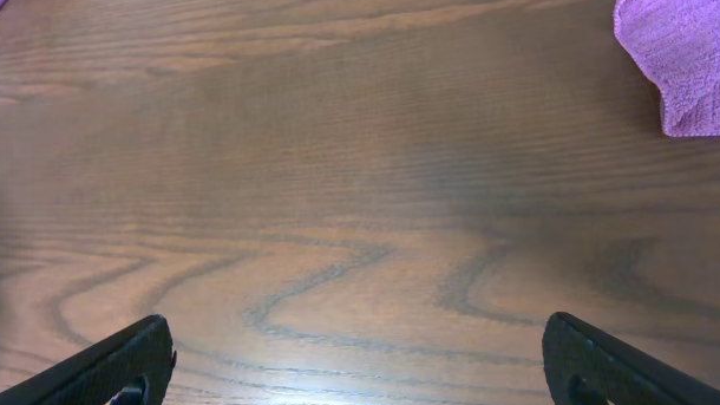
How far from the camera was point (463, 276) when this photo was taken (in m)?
0.249

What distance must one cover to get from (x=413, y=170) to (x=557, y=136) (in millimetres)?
99

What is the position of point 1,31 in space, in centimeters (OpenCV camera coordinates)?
(-42.7, -20.4, 44.4)

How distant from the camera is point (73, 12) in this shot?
1.387 feet

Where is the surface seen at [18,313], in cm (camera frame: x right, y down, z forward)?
(-29.7, 9.6, 32.3)

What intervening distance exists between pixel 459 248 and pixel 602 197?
9.4cm

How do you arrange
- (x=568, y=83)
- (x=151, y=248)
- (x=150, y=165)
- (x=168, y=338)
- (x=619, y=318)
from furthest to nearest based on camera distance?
(x=150, y=165)
(x=151, y=248)
(x=568, y=83)
(x=619, y=318)
(x=168, y=338)

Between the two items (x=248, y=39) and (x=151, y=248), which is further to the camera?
(x=248, y=39)

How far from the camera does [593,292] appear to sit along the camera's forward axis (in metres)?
0.229

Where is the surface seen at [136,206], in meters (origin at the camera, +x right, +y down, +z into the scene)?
(-0.194, 0.003, 0.326)

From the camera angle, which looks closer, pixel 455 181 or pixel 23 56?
pixel 455 181

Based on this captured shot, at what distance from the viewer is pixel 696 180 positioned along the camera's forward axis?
0.233 m

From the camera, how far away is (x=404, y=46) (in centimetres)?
30.8

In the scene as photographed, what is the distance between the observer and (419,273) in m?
0.256

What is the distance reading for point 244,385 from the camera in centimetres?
26.1

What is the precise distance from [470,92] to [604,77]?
8.9 centimetres

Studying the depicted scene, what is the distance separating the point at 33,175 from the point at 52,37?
170 millimetres

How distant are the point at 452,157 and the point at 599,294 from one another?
0.124 meters

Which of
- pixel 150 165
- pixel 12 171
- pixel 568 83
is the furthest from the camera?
pixel 12 171

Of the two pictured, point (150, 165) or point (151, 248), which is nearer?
point (151, 248)

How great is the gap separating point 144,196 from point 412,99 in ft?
0.791

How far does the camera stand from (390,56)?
30.9cm

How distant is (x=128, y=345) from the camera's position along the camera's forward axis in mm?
79
